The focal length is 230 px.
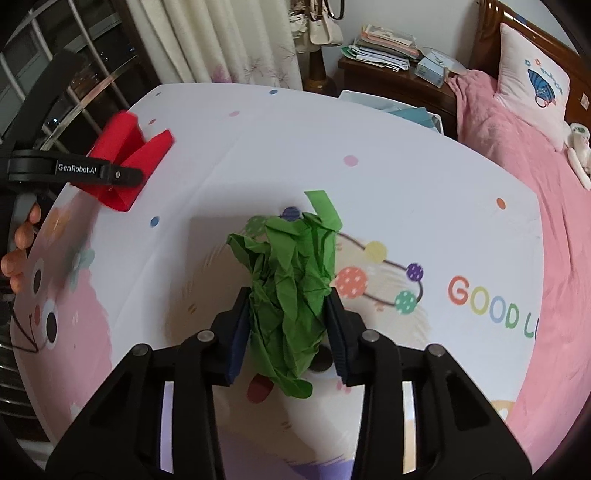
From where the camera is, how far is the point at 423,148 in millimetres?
182

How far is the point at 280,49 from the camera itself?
0.57 meters

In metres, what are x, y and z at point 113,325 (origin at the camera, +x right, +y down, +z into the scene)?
(-0.155, 0.080, 0.140)

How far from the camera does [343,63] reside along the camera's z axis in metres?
0.68

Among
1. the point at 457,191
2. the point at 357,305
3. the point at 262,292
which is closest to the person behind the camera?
the point at 262,292

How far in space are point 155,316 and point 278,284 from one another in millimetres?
113

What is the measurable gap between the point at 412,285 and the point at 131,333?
0.699 feet

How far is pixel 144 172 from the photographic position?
20.3cm

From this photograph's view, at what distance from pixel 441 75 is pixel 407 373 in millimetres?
912

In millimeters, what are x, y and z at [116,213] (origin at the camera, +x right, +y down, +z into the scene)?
(-194, -22, 196)

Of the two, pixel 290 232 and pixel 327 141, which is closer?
pixel 290 232

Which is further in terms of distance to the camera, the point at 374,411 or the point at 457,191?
the point at 457,191

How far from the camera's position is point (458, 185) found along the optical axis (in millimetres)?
160

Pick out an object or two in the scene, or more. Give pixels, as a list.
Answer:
- bed [516, 155]

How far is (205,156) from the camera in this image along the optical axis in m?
0.21

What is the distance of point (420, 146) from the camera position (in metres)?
0.18

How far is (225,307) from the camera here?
0.14 meters

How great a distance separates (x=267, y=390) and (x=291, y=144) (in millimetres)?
197
